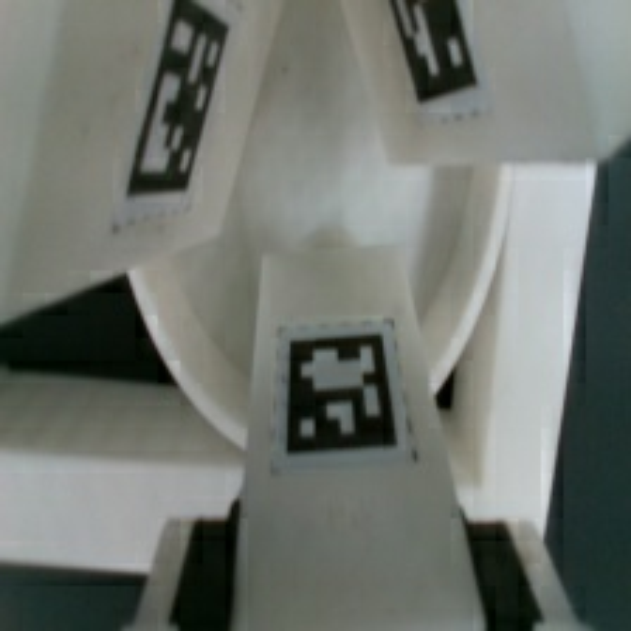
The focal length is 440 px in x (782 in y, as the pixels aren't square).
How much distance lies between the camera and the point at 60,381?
147 millimetres

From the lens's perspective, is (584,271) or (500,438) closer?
(500,438)

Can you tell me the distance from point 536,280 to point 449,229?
2.3 centimetres

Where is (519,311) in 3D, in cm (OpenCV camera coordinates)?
(5.2, 0.0, 11.6)

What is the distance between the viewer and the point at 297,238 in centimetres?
13.3

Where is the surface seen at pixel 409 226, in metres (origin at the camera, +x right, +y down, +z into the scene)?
(0.026, -0.014, 0.129)

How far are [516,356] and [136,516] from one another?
10.7 cm

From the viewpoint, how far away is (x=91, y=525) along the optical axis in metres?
0.125

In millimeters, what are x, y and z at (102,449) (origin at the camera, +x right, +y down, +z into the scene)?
(-61, 22, 126)

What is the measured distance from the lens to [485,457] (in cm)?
12.4

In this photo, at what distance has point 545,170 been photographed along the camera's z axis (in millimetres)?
109

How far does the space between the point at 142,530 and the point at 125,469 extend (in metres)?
0.011

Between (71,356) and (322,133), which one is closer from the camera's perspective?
(322,133)

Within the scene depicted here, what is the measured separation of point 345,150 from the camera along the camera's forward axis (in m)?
0.129

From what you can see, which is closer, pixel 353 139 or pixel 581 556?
pixel 353 139

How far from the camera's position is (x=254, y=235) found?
13.3cm

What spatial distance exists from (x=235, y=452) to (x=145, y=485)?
2.5 cm

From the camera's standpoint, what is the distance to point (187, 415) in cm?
13.8

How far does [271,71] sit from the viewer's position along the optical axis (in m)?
0.126

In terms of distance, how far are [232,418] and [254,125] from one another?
4.7 cm

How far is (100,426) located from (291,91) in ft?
0.260
